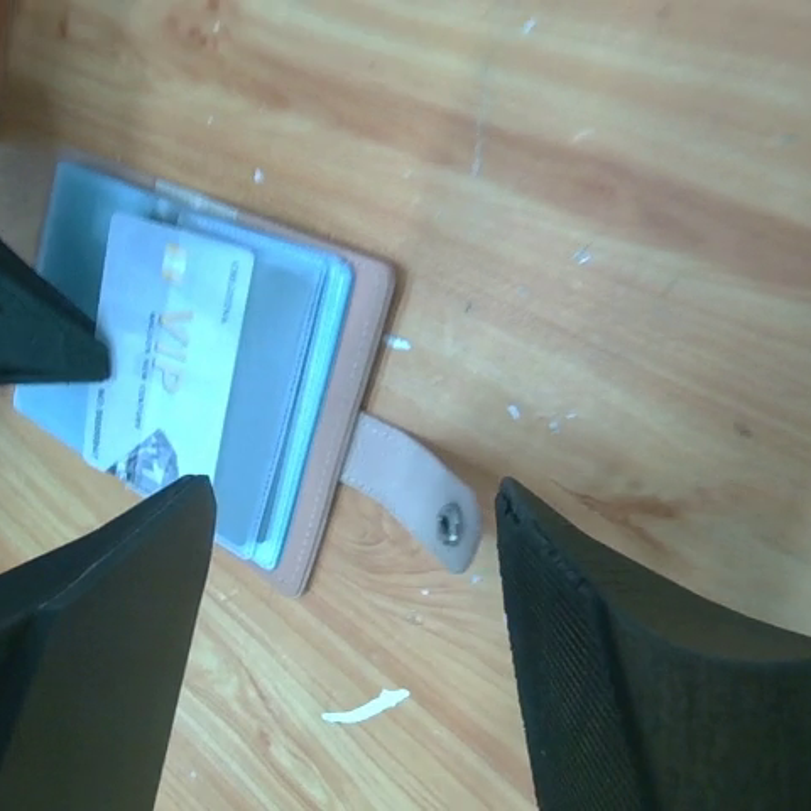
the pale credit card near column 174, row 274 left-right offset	left by 6cm
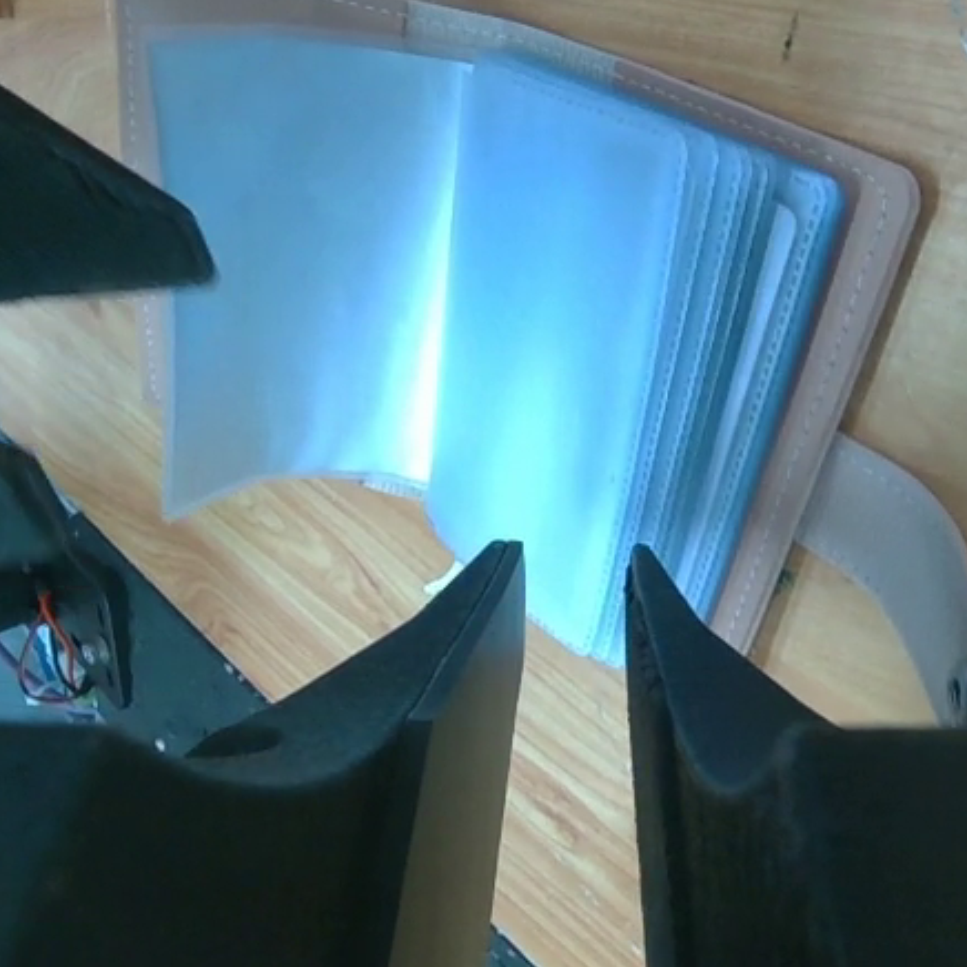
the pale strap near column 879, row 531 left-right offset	right by 5cm
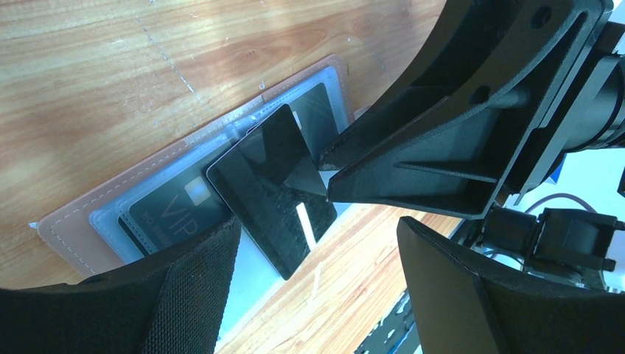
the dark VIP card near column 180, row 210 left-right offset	left by 6cm
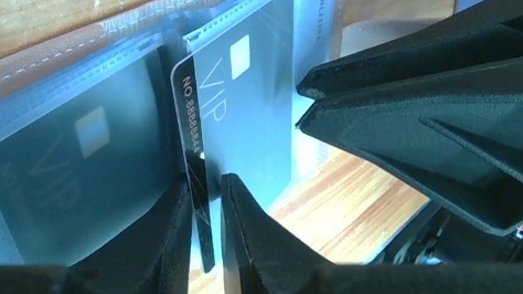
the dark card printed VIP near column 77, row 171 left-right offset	left by 3cm
